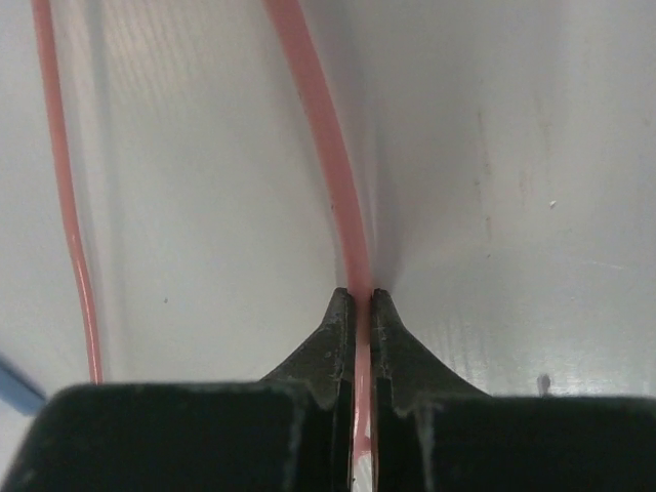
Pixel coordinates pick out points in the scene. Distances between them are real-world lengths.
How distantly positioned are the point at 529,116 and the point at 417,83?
1.21 inches

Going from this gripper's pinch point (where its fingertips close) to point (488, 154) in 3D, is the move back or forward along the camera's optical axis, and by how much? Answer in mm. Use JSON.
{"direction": "back", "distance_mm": 31}

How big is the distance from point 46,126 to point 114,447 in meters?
0.154

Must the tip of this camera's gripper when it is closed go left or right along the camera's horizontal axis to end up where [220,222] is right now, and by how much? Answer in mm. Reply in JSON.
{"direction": "left", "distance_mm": 48}

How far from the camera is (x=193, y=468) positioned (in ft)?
0.101

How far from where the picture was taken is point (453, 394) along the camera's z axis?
32 millimetres

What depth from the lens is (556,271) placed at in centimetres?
12.7

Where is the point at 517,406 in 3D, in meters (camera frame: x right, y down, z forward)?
(0.014, 0.012, 0.031)

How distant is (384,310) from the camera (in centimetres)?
11.8

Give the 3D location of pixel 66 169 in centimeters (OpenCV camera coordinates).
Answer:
(-8.9, -2.6, 15.9)

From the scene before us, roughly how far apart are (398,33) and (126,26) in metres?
0.078

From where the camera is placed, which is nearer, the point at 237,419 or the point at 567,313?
the point at 237,419

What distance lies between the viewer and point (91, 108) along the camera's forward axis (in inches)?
5.74

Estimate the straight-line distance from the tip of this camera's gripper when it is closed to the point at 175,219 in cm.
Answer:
7.0

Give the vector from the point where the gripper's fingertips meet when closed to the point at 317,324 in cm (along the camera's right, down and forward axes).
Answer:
(-1.6, 1.1, 1.1)

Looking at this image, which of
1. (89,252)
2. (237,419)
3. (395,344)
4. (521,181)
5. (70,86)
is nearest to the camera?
(237,419)

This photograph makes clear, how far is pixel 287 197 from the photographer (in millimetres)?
141

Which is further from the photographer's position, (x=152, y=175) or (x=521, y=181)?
(x=152, y=175)

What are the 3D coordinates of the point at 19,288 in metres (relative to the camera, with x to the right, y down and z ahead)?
(-0.126, 0.017, 0.193)

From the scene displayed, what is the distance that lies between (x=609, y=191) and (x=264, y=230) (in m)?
0.104

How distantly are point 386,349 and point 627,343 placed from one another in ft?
0.300

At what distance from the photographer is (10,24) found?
14.1cm

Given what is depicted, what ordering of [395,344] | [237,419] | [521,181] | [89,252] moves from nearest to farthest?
[237,419]
[395,344]
[521,181]
[89,252]

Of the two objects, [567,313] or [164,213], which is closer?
[567,313]

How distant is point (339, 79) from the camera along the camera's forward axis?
121 mm

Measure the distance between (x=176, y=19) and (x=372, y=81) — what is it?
0.188ft

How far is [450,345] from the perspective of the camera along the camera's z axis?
0.149 metres
